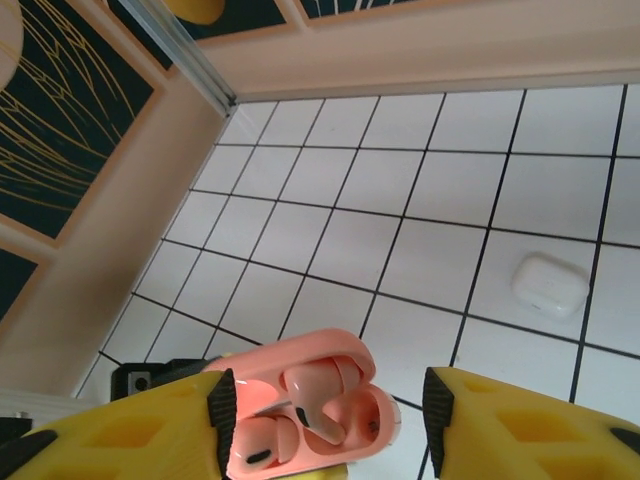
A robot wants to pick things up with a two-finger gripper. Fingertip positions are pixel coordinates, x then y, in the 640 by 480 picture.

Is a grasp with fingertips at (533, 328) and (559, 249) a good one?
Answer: Yes

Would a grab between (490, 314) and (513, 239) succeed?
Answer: No

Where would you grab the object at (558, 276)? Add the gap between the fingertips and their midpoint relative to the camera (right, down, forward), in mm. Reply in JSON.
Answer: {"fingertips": [[527, 317], [568, 261]], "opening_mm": 67, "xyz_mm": [214, 42, 368]}

